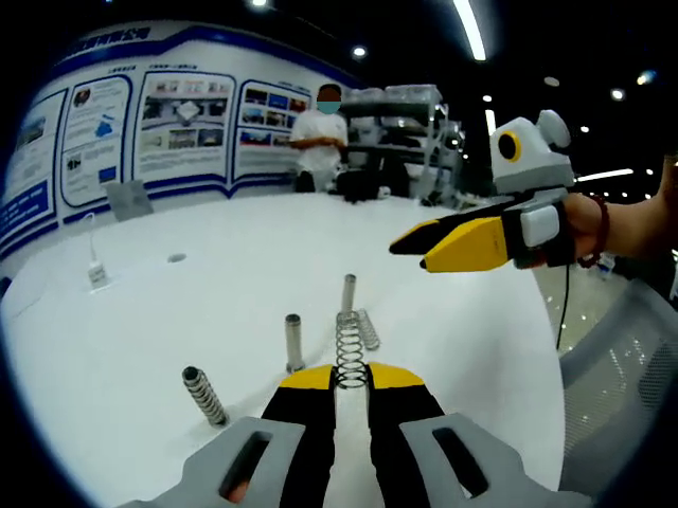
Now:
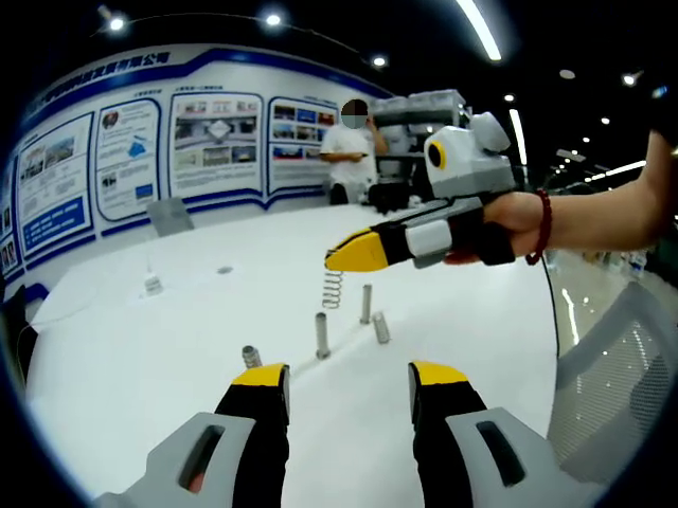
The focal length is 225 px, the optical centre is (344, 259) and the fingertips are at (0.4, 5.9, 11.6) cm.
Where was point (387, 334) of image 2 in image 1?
[376, 337]
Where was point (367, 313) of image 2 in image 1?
[347, 311]
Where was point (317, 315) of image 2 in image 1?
[287, 318]
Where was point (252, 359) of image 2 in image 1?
[198, 385]
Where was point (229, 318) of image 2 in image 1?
[177, 317]
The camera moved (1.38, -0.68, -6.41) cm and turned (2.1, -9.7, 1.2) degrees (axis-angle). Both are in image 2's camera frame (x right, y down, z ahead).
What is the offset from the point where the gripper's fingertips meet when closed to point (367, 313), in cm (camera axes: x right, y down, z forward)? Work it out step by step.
Match in image 1: (347, 311)
Lens distortion: small
Without the rotation = (347, 311) rotated by (-2.1, 9.7, -1.2) degrees = (387, 320)
Shift in x = 387 - 367 = 20 px
Pixels from centre = 387 - 344 = 43 px
Depth = (focal length * move right - pixels from centre * move ahead) / shift = (225 * 1.38 - 43 * (-6.41)) / 20 = (310.5 - (-275.63)) / 20 = 586.13 / 20 = 29.3 cm
Right of the camera: about 3.0 cm
Down from the camera: about 7.3 cm
Offset = (right, down, depth) - fingertips = (3.0, 7.3, 29.3) - (0.4, 5.9, 11.6) = (2.6, 1.4, 17.7) cm
Between the fingers? no
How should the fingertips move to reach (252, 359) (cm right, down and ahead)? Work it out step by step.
Match in image 1: (198, 385)
Lens distortion: too large to triangulate
Depth by eye: about 16.8 cm
Right of the camera: about -7.9 cm
Down from the camera: about 8.6 cm
Offset = (right, down, depth) - fingertips = (-7.9, 8.6, 16.8) - (0.4, 5.9, 11.6) = (-8.3, 2.7, 5.2) cm
Between the fingers? no
